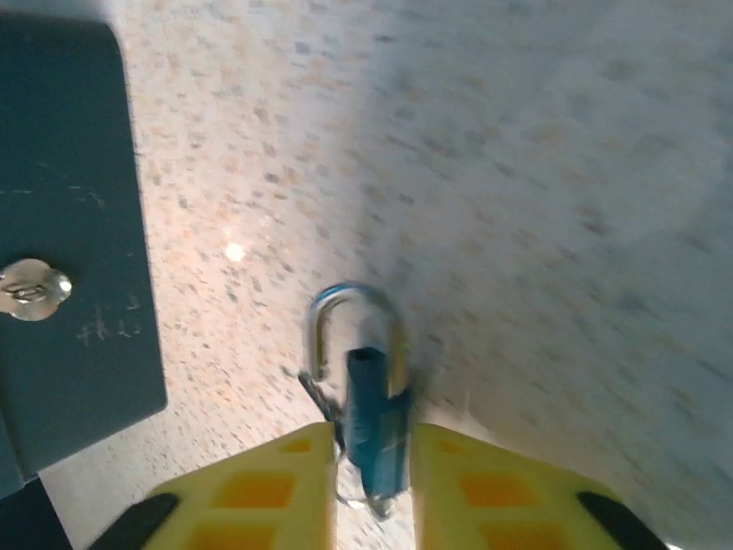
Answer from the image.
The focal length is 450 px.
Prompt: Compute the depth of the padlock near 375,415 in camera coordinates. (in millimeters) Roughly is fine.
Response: 99 millimetres.

